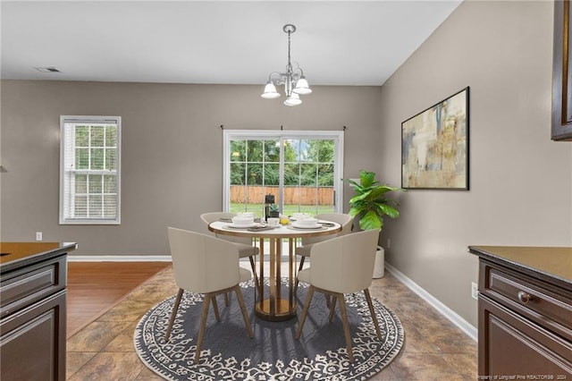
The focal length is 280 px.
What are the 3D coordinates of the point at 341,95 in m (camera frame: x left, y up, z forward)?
(-0.86, 1.47, 4.33)

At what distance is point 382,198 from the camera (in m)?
3.79

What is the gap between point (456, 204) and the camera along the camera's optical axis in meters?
2.45

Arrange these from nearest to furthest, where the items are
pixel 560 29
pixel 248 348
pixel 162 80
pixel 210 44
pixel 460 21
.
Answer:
pixel 560 29, pixel 248 348, pixel 460 21, pixel 210 44, pixel 162 80

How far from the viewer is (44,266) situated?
3.72 feet

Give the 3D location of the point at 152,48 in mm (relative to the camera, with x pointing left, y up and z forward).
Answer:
(1529, 1621, 3205)

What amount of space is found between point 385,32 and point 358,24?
34 cm

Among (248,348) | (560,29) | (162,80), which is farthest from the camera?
(162,80)

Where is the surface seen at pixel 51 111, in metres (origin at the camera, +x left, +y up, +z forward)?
(3.55, 1.20, 4.23)

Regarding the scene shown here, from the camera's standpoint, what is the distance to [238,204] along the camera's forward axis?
4.39m

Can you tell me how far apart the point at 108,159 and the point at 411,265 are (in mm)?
4544

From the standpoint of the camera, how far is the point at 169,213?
431 cm

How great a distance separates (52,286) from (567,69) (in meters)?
2.19

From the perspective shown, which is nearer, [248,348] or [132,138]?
[248,348]

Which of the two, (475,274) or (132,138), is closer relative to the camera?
(475,274)

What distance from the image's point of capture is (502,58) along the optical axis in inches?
76.4

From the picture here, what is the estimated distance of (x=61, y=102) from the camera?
4246mm

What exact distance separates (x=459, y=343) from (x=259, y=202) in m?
3.03

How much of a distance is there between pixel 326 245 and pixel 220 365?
3.40 feet

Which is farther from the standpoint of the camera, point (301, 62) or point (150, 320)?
point (301, 62)

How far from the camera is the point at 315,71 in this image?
3.77 metres

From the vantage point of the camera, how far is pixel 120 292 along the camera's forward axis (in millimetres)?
3125

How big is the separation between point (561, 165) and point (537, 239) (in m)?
0.45
